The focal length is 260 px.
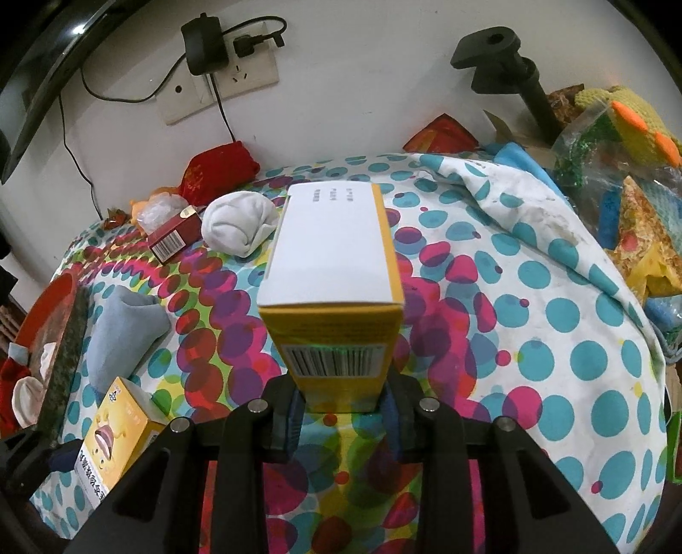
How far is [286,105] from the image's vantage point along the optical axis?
246mm

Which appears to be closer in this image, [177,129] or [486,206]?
[486,206]

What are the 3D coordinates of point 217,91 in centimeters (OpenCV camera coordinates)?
(-15.0, -23.0, 21.7)

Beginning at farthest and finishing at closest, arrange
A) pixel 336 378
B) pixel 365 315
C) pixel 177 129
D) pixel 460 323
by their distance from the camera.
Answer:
1. pixel 177 129
2. pixel 460 323
3. pixel 336 378
4. pixel 365 315

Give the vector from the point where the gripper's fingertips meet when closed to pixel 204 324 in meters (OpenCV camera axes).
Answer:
(-0.097, -0.009, 0.031)

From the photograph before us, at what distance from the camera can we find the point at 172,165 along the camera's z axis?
0.968 ft

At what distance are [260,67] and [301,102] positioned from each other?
0.068m

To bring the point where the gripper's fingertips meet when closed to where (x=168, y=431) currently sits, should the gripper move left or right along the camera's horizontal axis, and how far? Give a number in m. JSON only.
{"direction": "left", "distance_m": 0.054}

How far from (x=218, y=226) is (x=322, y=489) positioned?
0.172 metres

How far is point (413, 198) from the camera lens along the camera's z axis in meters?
0.211

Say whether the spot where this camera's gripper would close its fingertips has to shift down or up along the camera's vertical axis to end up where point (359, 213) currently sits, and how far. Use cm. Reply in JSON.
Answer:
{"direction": "up", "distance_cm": 5.3}

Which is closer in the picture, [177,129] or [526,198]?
[526,198]

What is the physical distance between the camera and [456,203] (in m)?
0.195

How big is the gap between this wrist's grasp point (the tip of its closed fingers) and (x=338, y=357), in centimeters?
7.2

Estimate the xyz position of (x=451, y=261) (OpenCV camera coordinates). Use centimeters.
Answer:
(6.7, -1.4, 15.2)

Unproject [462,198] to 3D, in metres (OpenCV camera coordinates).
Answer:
(0.103, -0.074, 0.198)

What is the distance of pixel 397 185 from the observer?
9.08 inches

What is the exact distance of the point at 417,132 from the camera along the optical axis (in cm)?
26.7

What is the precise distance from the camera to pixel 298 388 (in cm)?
8.4

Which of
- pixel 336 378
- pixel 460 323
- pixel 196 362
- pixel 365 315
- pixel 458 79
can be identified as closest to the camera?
pixel 365 315

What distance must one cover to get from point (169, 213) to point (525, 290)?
0.333 metres

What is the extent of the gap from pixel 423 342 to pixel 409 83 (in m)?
0.275

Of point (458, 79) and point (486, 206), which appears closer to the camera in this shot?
point (486, 206)

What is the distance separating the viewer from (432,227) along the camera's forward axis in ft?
0.598

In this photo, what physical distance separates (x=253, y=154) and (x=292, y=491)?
348mm

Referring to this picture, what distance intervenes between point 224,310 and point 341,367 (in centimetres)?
12.9

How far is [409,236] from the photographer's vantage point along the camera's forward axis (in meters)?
0.180
